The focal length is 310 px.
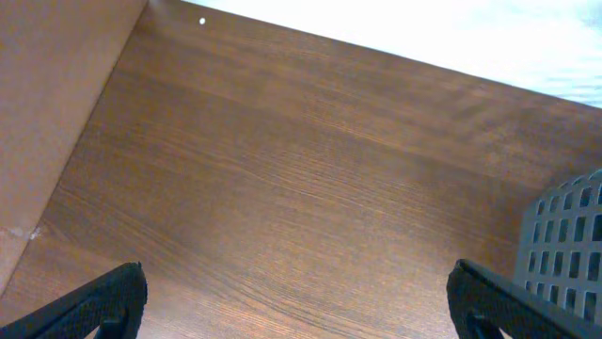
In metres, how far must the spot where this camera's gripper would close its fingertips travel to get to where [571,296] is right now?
0.317

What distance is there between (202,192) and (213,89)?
16.2cm

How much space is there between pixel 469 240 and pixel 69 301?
0.450 m

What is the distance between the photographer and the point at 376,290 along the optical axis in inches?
15.89

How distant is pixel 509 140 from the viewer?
0.442 meters

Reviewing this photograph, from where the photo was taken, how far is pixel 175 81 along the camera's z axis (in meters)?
0.485

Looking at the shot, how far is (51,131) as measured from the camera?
0.423 metres

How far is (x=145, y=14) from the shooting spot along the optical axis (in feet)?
1.691

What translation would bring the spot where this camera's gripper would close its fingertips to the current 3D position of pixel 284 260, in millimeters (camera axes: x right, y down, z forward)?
(-23, 89, 322)

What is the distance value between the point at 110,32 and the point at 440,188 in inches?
21.72

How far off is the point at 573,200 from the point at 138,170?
0.548 metres

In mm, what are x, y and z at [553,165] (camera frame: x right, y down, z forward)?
(359, -7, 431)

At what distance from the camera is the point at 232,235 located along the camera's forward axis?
42.7 centimetres

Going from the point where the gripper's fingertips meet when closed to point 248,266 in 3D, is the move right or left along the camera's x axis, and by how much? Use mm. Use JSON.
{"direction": "left", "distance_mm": 72}

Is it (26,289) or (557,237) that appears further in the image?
(26,289)

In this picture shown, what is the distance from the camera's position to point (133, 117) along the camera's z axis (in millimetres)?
474

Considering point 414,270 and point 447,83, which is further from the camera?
point 447,83

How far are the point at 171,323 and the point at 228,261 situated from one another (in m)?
0.109

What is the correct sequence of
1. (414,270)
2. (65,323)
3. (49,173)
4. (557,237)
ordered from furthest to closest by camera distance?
(49,173) → (414,270) → (557,237) → (65,323)

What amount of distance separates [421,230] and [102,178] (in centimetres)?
47.1

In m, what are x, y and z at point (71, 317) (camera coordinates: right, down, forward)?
(-0.049, 0.032, 0.065)

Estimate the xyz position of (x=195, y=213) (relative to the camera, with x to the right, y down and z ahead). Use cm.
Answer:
(-15.3, 6.1, 43.7)

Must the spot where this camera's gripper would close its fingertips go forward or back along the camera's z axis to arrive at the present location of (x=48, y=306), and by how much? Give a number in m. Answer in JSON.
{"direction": "back", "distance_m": 0.030}

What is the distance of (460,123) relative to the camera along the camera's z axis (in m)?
0.450

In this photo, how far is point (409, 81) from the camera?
1.538ft

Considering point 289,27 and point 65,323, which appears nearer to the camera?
point 65,323

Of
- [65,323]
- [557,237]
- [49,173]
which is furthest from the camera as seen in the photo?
[49,173]
